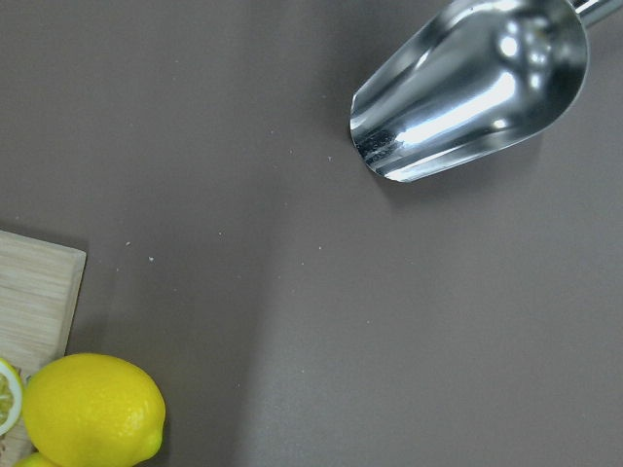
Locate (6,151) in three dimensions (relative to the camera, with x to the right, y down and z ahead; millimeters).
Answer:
(-218, -58, 319)

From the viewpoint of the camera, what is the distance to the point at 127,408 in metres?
0.27

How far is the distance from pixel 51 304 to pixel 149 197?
9.6 cm

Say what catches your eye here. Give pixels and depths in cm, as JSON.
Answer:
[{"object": "scoop", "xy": [472, 88], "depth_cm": 29.0}]

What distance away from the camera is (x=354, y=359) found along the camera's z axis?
318 millimetres

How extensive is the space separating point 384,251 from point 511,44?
15.5 cm

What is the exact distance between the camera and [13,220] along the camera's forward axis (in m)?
0.32

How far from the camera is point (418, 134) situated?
0.980 feet

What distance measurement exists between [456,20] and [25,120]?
30.3 centimetres

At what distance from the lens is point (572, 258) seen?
314mm

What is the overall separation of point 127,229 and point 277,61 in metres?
0.16

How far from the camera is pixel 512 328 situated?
1.036ft

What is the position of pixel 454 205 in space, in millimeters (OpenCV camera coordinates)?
(99, -18, 315)

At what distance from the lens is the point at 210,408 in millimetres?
319

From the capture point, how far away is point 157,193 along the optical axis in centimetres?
31.8
